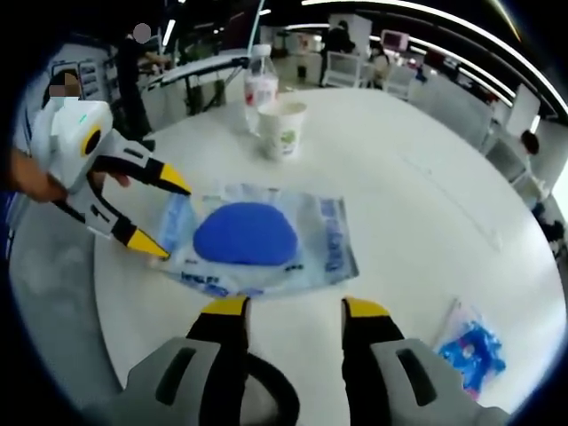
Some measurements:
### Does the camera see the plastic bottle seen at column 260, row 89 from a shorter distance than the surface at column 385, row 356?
No.

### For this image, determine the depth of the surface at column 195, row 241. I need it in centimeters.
Looks like 18.1 cm.

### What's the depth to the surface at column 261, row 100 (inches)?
Somewhere near 10.7 in.

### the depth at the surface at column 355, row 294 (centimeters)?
About 16.4 cm.

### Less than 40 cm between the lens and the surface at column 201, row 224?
Yes.

